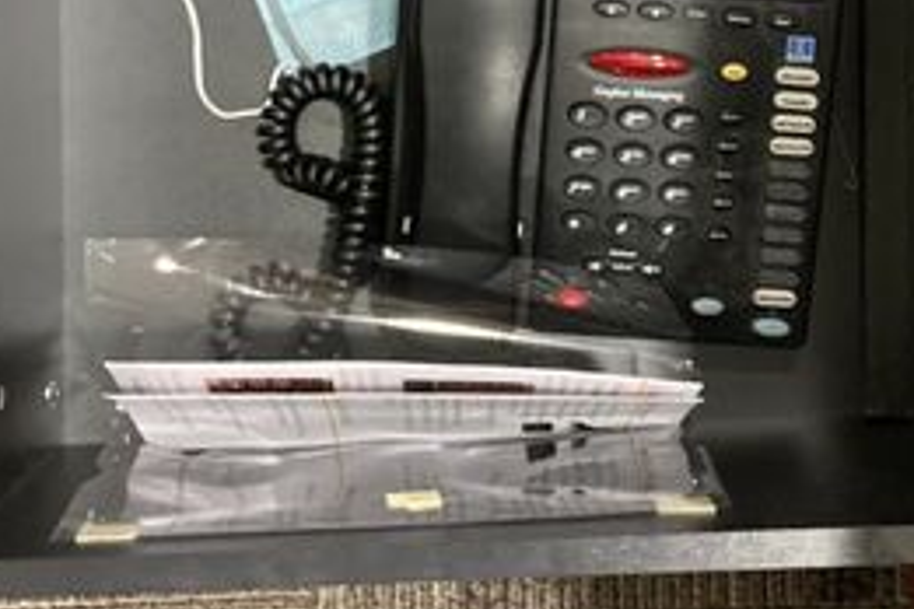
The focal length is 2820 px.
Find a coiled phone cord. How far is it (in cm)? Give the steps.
Pixel: (323, 183)
Opposite edges: (302, 355), (344, 68)
Span in the image = sqrt((344 - 302)^2 + (355 - 68)^2) = 290 px
True span ≈ 12.1 cm
Depth = focal length * true span / span in the image = 2820 * 12.1 / 290 = 117.7 cm
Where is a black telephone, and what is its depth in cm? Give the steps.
Pixel: (597, 99)
Opposite edges: (288, 183), (835, 43)
Span in the image = sqrt((835 - 288)^2 + (183 - 43)^2) = 565 px
True span ≈ 22.8 cm
Depth = focal length * true span / span in the image = 2820 * 22.8 / 565 = 113.8 cm
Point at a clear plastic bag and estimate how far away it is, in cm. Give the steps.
Pixel: (393, 484)
Opposite edges: (71, 505), (709, 477)
Span in the image = sqrt((709 - 71)^2 + (505 - 477)^2) = 639 px
True span ≈ 23.8 cm
Depth = focal length * true span / span in the image = 2820 * 23.8 / 639 = 105.0 cm
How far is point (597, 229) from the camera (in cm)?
113.6
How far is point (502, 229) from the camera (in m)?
1.141
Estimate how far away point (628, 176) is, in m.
1.139
